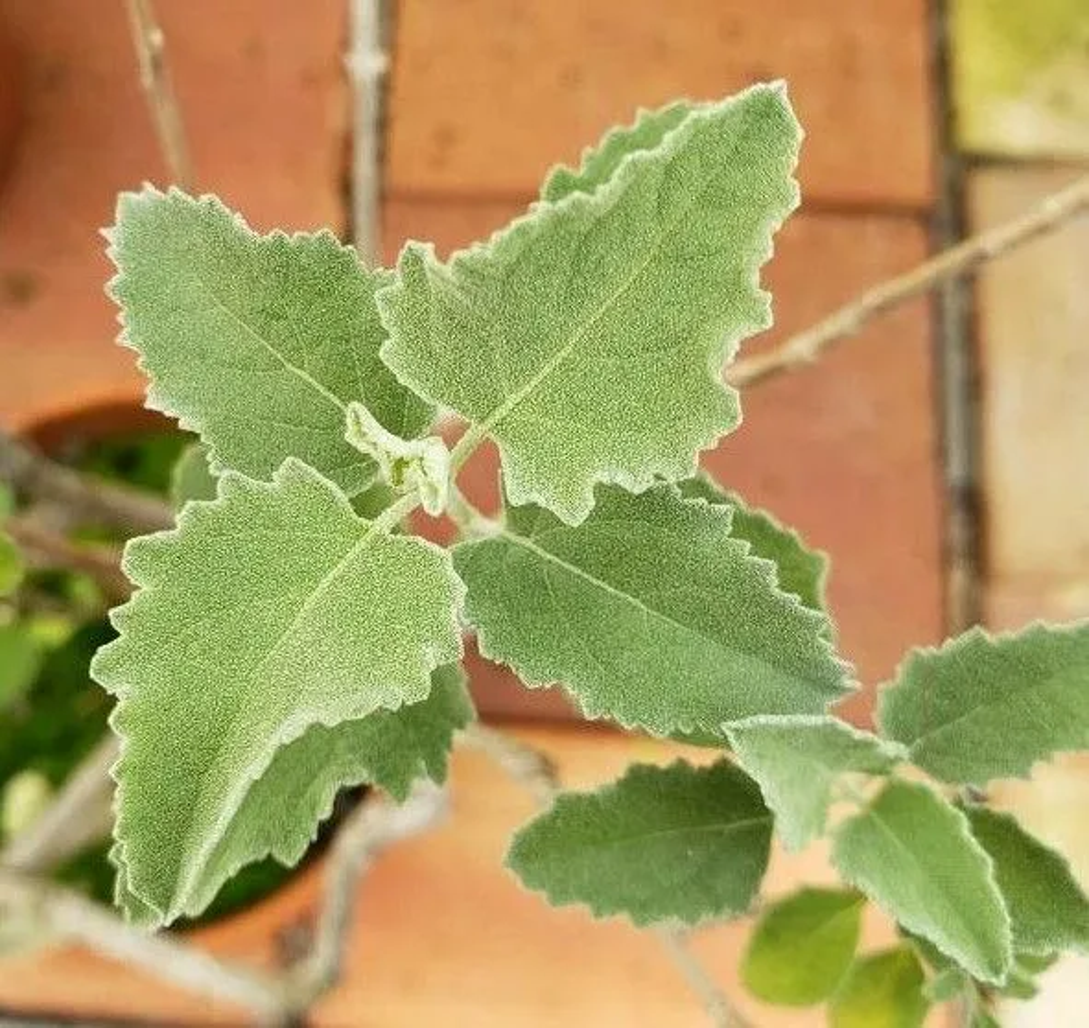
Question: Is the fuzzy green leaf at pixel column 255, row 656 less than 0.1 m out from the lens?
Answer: Nope.

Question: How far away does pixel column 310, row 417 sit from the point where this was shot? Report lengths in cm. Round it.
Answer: 34 cm.

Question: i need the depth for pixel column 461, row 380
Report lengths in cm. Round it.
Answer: 31 cm.

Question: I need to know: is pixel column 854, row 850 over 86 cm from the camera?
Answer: Nope.

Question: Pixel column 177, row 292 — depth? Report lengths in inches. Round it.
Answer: 13 in.

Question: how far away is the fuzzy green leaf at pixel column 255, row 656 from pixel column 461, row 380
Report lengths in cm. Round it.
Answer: 4 cm.

